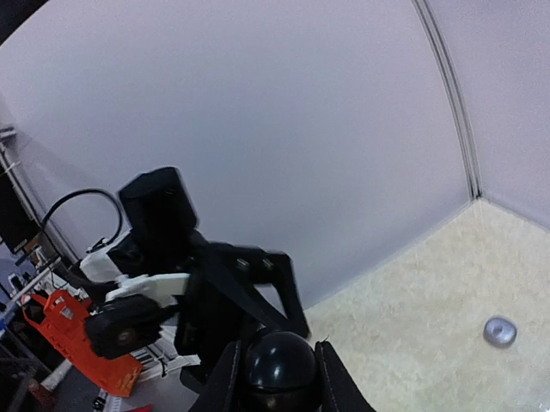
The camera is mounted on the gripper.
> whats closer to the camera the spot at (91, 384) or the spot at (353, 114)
spot at (353, 114)
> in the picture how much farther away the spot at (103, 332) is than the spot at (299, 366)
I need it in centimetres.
7
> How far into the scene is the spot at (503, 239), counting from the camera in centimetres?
53
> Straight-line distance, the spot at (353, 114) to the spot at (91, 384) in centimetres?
284
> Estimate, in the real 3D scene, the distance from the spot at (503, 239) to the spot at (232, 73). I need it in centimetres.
70
